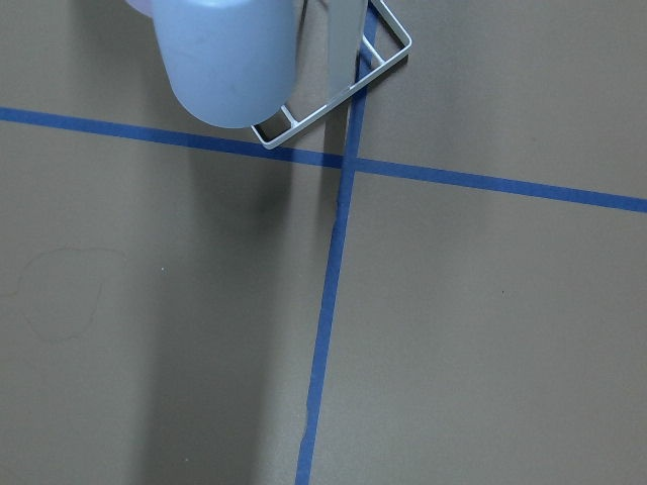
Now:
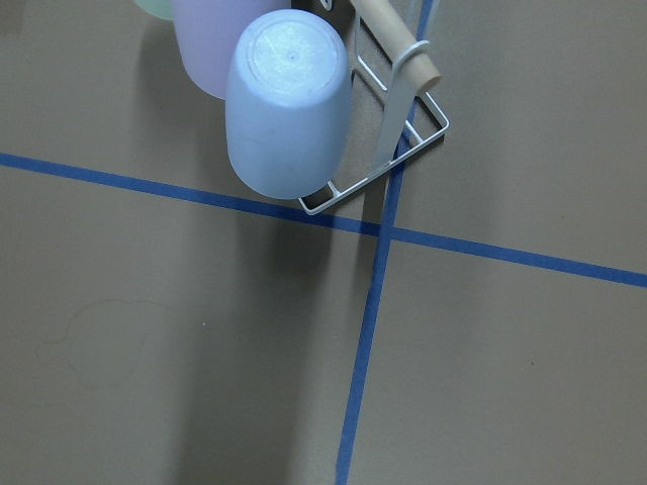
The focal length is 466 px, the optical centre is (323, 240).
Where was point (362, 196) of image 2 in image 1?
[322, 126]
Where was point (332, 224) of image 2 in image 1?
[291, 158]
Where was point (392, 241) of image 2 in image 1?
[356, 173]
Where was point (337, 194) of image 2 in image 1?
[294, 124]
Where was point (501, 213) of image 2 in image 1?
[470, 138]
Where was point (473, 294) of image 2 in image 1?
[442, 224]
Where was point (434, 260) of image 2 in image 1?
[400, 190]
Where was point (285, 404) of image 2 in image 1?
[252, 345]
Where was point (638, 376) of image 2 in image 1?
[610, 299]
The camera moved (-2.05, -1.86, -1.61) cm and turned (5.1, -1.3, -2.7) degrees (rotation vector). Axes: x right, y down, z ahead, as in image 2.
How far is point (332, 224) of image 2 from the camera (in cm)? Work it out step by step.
Same point in image 1: (291, 158)
Lens distortion: small
Corrected for the turn = (291, 158) rotated by (-5.1, 1.3, 2.7) degrees = (305, 199)
Parallax in x = 305 - 332 = -27 px
Pixels from centre = 305 - 323 = -18 px
Depth = (focal length * move right - pixels from centre * move ahead) / parallax = (466 * (-2.05) - (-18) * (-1.61)) / (-27) = (-955.3 - 28.98) / (-27) = -984.28 / (-27) = 36.5 cm
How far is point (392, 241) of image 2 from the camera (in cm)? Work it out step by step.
Same point in image 1: (356, 173)
Lens distortion: small
Corrected for the turn = (356, 173) rotated by (-5.1, 1.3, 2.7) degrees = (368, 217)
Parallax in x = 368 - 392 = -24 px
Pixels from centre = 368 - 323 = 45 px
Depth = (focal length * move right - pixels from centre * move ahead) / parallax = (466 * (-2.05) - 45 * (-1.61)) / (-24) = (-955.3 - (-72.45)) / (-24) = -882.85 / (-24) = 36.8 cm
